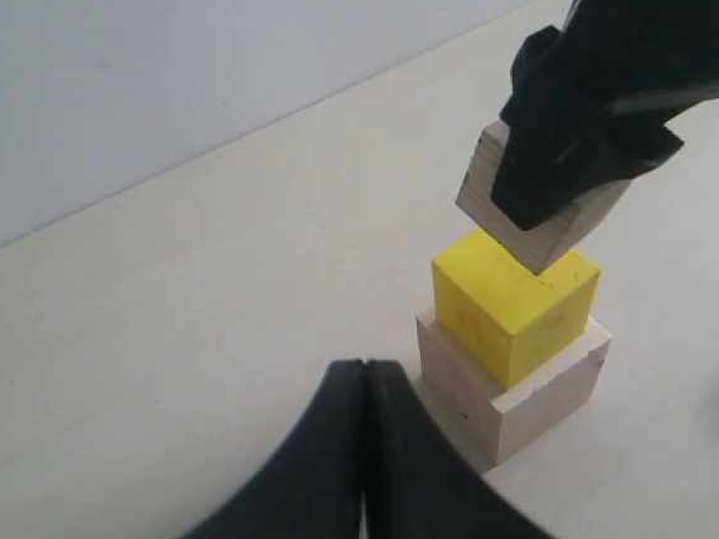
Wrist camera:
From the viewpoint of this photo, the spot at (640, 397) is 41 cm away.
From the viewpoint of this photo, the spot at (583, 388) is 38 cm away.
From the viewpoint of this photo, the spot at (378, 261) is 50 cm away.
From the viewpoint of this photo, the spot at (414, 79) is 63 cm away.
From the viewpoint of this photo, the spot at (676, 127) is 55 cm away.
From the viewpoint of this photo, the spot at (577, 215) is 24 cm away.
